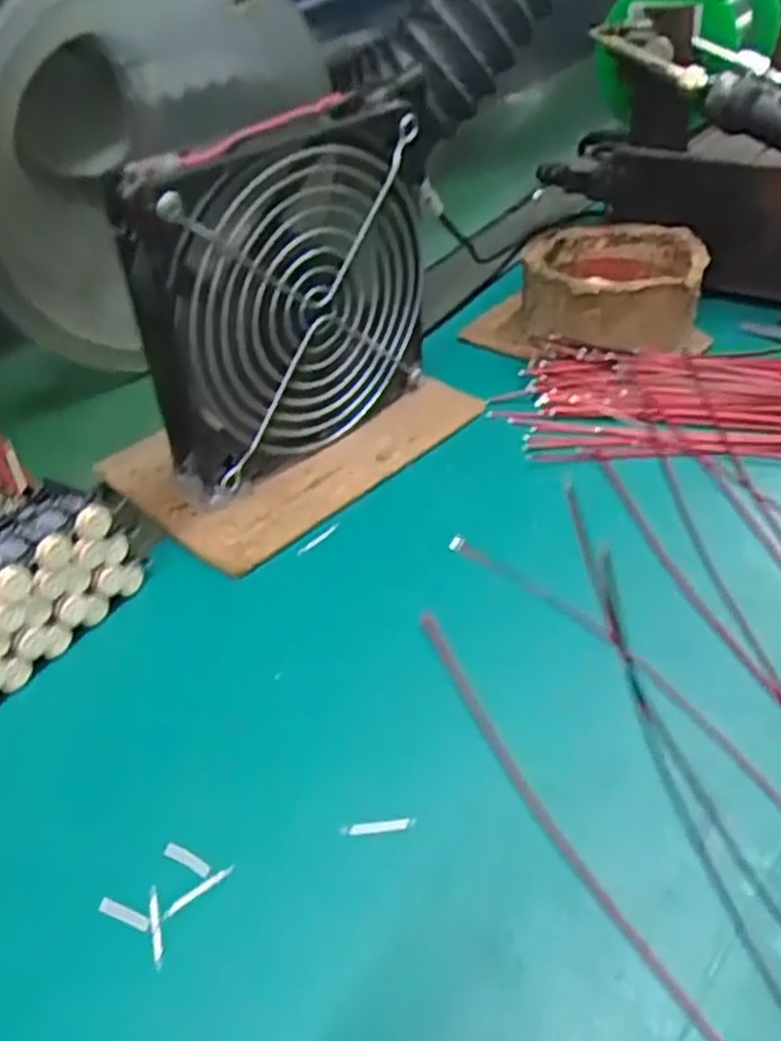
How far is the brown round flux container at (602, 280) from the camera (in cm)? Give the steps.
Endpoints: (521, 290), (701, 290)
Real size ≈ 8.9 cm
Size in the image = 701 − 521 = 180 px
Focal length ≈ 800 px
Depth = focal length × real size ÷ size in the image = 800 × 8.9 ÷ 180 = 39.6 cm
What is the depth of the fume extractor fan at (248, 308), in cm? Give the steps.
Endpoints: (415, 67), (215, 497)
Real size ≈ 18.2 cm
Size in the image = √((415 − 215)² + (497 − 67)²) = 474 px
Depth = focal length × real size ÷ size in the image = 800 × 18.2 ÷ 474 = 30.7 cm
